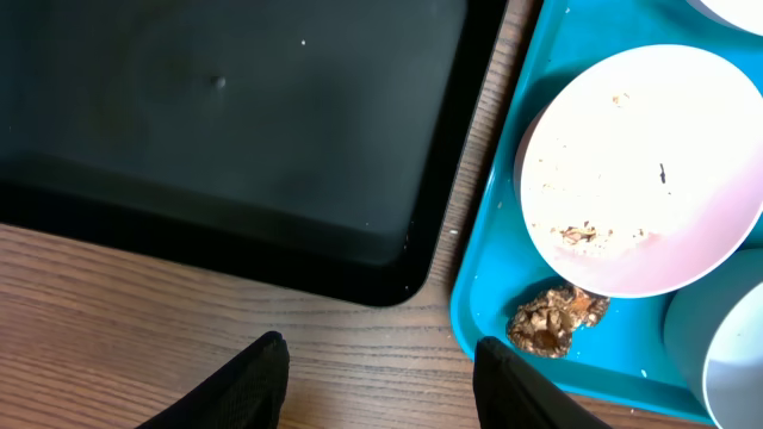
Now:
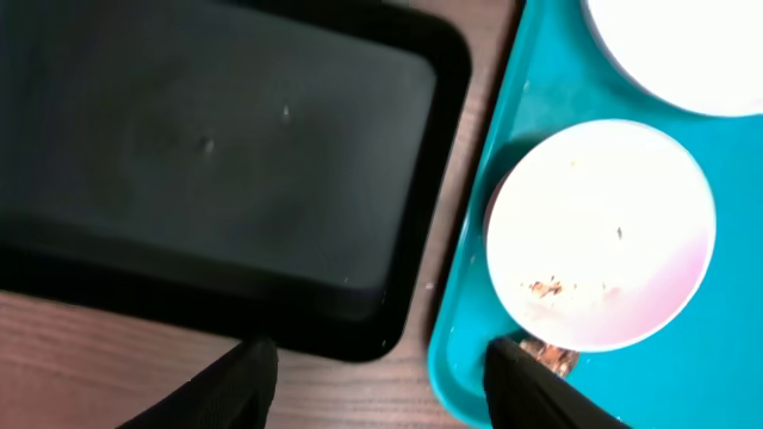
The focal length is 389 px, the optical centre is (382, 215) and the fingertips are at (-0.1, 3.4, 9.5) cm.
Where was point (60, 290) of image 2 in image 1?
[77, 227]
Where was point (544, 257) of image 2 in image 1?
[579, 202]
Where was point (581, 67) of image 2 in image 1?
out of view
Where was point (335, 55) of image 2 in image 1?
out of view
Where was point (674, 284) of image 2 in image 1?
[722, 230]
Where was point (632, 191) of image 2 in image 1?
[681, 127]
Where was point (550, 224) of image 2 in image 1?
[587, 166]
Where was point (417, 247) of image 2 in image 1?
[443, 194]
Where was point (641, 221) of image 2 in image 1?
[689, 161]
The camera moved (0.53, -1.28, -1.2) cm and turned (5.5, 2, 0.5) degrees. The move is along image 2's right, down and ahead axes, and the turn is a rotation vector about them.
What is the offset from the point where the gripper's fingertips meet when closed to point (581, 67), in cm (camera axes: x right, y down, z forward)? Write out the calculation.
In image 1: out of view, so can't triangulate
Depth ≈ 23.3 cm
Right of the camera ≈ 12.0 cm
Down from the camera ≈ -9.0 cm
From the fingertips = (right, down, depth) − fingertips = (12.0, -9.0, 23.3) − (-0.1, 3.4, 9.5) = (12.1, -12.4, 13.8) cm
Between the fingers? no
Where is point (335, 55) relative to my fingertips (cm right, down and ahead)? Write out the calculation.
In image 1: out of view, so can't triangulate
Depth ≈ 22.5 cm
Right of the camera = (x − centre x) × depth ÷ focal length = (335 − 382) × 22.5 ÷ 389 = -2.7 cm
Down from the camera = (y − centre y) × depth ÷ focal length = (55 − 215) × 22.5 ÷ 389 = -9.3 cm
From the fingertips = (right, down, depth) − fingertips = (-2.7, -9.3, 22.5) − (-0.1, 3.4, 9.5) = (-2.6, -12.7, 13.0) cm
Between the fingers? no
